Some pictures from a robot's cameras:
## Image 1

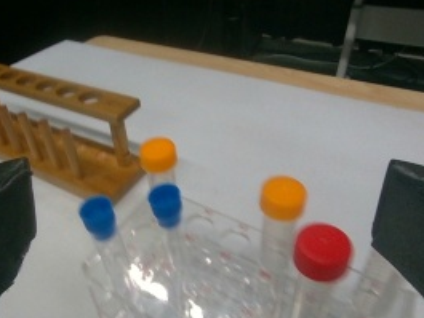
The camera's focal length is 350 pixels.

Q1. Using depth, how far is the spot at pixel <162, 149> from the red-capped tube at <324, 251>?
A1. 9.8 cm

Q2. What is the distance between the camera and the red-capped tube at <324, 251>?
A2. 13.6 cm

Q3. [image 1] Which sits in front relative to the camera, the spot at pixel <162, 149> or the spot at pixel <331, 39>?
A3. The spot at pixel <162, 149>

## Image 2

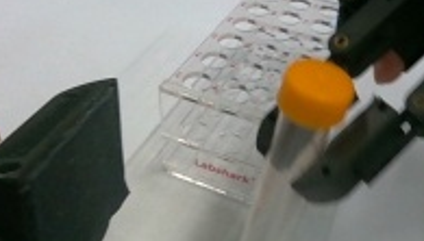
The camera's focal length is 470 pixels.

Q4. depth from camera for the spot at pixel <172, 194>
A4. 30.4 cm

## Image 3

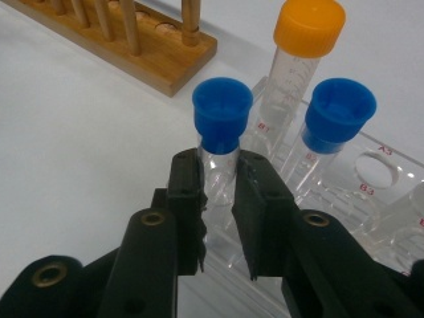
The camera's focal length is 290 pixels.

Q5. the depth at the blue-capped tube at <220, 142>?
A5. 7.0 cm

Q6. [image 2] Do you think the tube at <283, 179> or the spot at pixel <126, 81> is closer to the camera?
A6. The tube at <283, 179>

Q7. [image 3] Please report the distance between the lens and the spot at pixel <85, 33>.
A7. 24.0 cm

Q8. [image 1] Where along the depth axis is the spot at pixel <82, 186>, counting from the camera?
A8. 32.2 cm

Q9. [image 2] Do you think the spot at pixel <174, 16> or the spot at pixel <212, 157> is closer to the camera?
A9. The spot at pixel <212, 157>

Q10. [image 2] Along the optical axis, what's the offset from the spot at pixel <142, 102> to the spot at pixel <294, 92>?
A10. -23.6 cm

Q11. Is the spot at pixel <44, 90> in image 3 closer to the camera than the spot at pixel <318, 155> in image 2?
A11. No

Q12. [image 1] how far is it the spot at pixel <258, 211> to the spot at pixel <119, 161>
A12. 14.3 cm

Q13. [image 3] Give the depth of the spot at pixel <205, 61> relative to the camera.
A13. 24.9 cm

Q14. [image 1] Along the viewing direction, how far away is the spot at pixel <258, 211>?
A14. 32.2 cm

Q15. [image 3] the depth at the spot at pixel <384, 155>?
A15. 13.2 cm

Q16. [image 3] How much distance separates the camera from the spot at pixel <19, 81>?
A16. 22.5 cm

